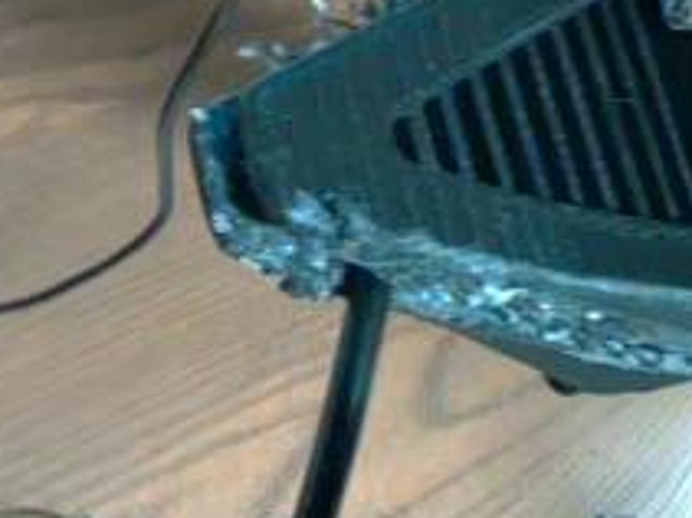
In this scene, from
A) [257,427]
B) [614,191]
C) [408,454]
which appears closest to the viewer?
[614,191]

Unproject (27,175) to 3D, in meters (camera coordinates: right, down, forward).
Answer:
(-0.143, -0.039, 0.501)

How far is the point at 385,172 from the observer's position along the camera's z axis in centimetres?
10.8

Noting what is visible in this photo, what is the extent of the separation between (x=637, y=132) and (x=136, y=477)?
0.391 m

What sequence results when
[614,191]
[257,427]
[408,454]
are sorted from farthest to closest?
[408,454]
[257,427]
[614,191]

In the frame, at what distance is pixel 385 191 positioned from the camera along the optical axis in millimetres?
107

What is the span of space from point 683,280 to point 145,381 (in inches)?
15.88

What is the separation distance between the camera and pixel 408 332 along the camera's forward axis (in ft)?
1.895

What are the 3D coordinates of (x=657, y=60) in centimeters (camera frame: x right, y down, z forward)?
(3.9, -2.5, 12.9)

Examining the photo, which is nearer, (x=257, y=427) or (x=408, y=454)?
(x=257, y=427)

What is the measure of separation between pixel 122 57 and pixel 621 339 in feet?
1.488

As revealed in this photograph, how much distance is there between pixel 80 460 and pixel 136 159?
0.147 m

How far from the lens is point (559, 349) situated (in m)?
0.134

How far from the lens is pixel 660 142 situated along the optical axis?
0.127 metres

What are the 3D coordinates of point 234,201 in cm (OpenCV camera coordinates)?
(-1.1, -0.6, 10.6)

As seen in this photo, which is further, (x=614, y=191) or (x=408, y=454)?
(x=408, y=454)

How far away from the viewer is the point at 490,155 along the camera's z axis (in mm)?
117

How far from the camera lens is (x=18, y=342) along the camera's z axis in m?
0.474

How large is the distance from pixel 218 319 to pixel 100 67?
0.138 metres

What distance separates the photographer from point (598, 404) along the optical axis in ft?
2.065

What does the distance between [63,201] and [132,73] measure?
8.1cm

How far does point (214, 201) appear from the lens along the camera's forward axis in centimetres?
10.7

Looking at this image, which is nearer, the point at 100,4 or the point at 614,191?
the point at 614,191
